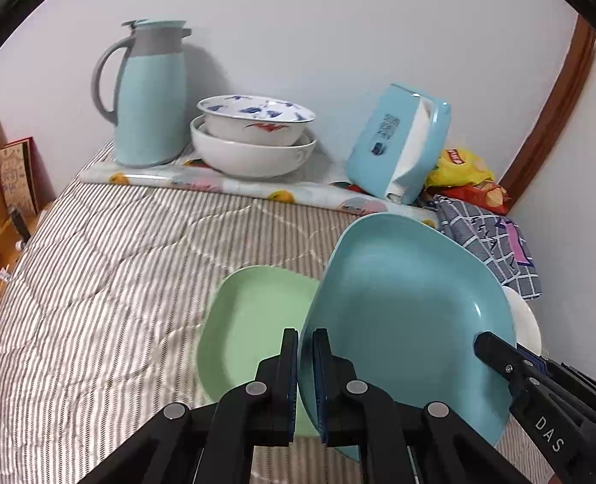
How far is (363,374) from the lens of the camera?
0.409ft

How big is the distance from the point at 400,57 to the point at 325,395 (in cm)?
54.4

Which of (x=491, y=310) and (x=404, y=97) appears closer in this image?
(x=491, y=310)

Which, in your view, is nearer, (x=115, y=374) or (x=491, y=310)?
(x=491, y=310)

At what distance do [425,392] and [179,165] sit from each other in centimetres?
42.5

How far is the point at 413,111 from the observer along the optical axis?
34.0 centimetres

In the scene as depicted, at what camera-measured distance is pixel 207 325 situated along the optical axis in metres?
0.198

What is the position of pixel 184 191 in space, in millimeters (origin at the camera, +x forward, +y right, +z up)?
(346, -161, 74)

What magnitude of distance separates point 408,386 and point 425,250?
89 mm

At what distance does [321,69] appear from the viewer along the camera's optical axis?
0.407m

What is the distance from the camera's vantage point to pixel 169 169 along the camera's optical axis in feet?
1.141

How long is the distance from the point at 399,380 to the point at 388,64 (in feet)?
1.677

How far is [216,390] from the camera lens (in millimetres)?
170

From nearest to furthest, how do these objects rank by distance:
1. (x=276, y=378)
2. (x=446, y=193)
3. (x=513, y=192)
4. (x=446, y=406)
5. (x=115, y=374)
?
(x=446, y=406) → (x=276, y=378) → (x=115, y=374) → (x=446, y=193) → (x=513, y=192)

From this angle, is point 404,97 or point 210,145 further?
point 404,97

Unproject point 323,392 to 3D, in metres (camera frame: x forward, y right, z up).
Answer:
(0.073, 0.008, -0.047)

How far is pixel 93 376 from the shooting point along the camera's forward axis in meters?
0.159

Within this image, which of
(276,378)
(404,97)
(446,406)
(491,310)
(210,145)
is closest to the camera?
(446,406)

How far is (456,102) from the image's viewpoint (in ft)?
1.451

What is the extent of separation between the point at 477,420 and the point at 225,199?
1.206 feet

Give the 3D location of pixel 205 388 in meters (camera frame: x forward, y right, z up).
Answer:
(0.161, -0.069, -0.105)

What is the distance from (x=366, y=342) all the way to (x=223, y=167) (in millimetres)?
295

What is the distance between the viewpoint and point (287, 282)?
24.7 cm
